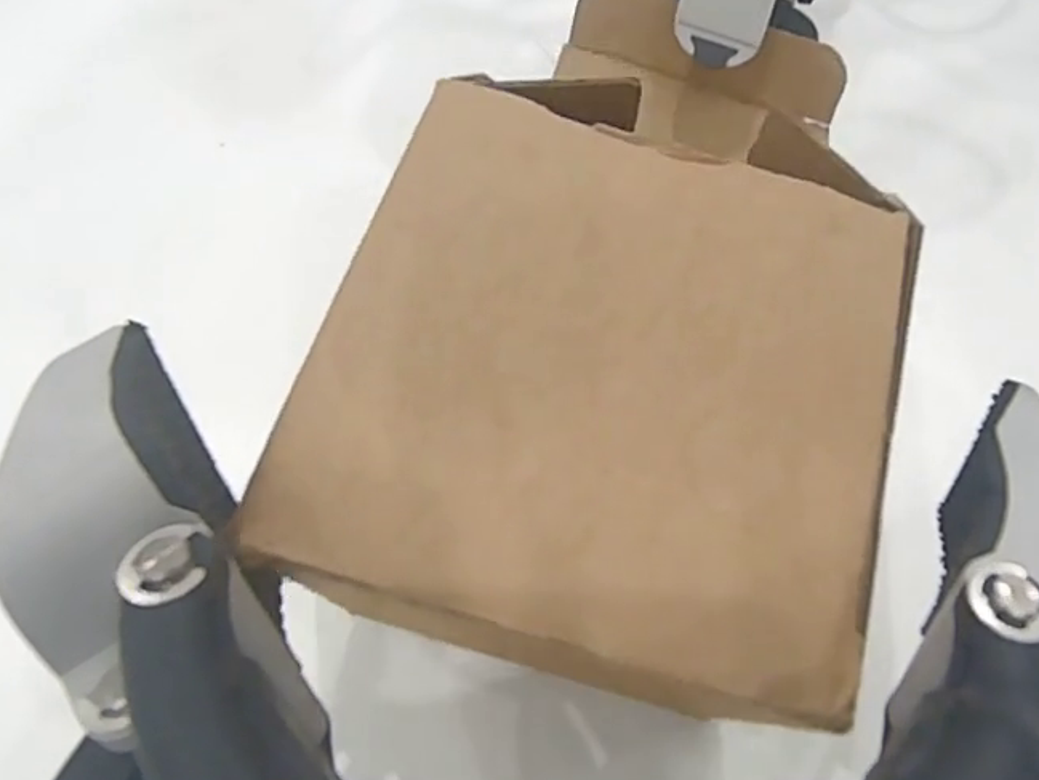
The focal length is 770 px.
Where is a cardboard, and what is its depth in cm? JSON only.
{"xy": [581, 425], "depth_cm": 11.0}
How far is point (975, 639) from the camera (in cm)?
7.7
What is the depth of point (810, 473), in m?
0.109
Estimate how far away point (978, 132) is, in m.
0.261
